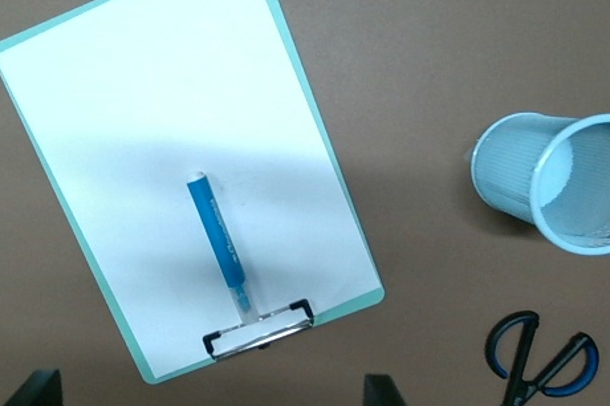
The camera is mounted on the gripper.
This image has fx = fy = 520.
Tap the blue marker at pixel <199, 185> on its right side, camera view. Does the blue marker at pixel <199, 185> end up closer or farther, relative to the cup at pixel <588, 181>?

Farther

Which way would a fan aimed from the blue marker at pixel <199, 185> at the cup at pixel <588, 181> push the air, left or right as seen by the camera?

Right

